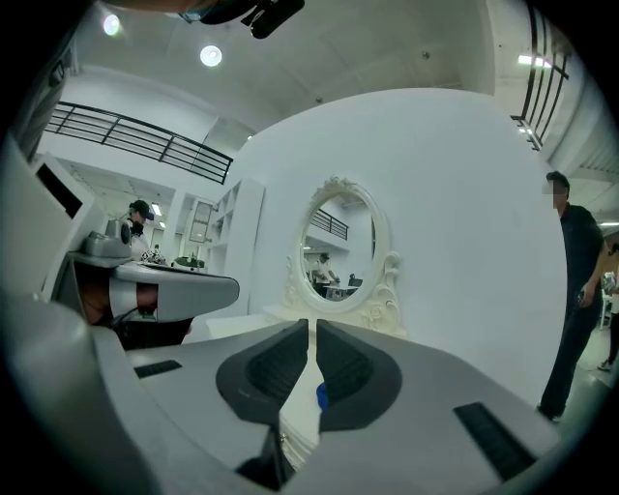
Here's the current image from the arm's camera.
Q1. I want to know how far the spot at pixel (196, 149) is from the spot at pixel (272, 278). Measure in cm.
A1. 408.7cm

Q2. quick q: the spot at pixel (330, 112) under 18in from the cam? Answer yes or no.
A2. No

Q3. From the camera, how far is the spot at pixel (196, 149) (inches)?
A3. 105.6in

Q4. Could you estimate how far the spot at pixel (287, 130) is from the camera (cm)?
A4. 142.6cm

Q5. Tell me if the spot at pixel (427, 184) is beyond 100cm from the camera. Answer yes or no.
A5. No

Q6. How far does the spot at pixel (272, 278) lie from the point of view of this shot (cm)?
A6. 104.6cm

